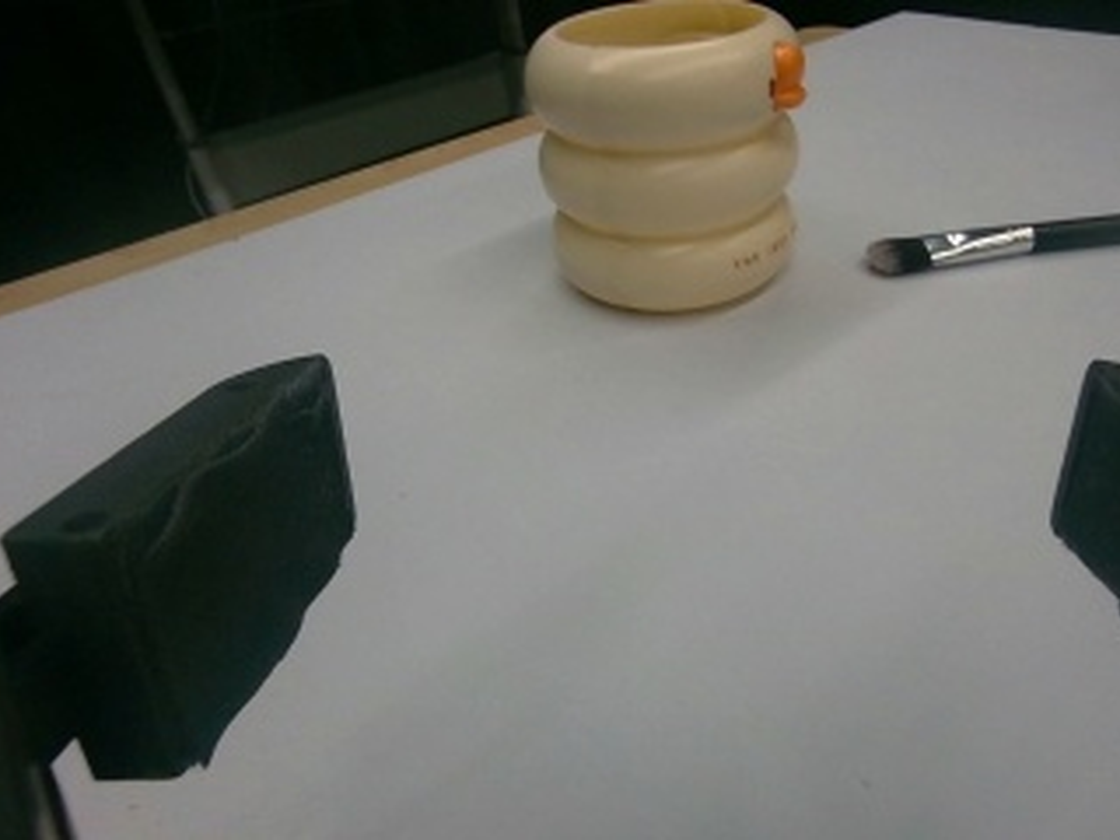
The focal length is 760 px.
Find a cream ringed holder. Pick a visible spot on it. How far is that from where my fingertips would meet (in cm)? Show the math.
Where the fingertips would meet: pixel (719, 434), depth ≈ 11.2 cm
Cream ringed holder: pixel (666, 155), depth ≈ 26.5 cm
Ahead = object depth − fingertip depth = 26.5 − 11.2 = 15.3 cm
Right of the fingertips ≈ -0.5 cm
Down from the fingertips ≈ -9.4 cm
Distance = √(ahead² + right² + down²) = √(15.3² + (-0.5)² + (-9.4)²) = 18.0 cm
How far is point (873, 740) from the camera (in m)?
0.16
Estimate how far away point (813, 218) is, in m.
0.37
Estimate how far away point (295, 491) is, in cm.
7.8
